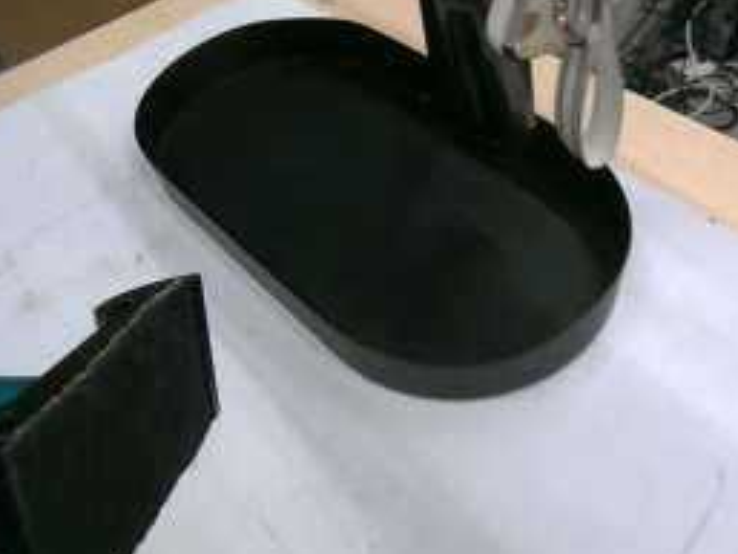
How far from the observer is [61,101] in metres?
0.44

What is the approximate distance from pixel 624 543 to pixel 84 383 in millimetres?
203

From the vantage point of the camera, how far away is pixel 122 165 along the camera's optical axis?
0.38 metres

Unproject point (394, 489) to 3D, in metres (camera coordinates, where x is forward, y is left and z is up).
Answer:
(0.236, -0.010, -0.080)

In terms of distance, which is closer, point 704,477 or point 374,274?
point 704,477

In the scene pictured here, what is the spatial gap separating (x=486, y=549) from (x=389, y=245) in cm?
14.9

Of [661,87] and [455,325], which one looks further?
[661,87]

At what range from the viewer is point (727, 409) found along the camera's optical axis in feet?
0.76

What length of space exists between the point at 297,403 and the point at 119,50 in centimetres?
36.4

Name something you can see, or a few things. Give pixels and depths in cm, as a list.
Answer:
- tray [394, 216]: 32.1 cm
- black stand [466, 44]: 27.6 cm

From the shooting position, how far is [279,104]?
1.287 feet

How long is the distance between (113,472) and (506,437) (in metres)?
0.19

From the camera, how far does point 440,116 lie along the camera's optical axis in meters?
0.36

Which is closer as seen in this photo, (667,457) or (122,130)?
(667,457)

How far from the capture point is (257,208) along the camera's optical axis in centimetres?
34.1

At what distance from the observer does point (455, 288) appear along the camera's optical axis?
0.29 metres

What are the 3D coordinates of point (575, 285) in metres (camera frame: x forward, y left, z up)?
(0.276, -0.094, -0.004)

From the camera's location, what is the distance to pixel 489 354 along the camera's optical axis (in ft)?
0.86
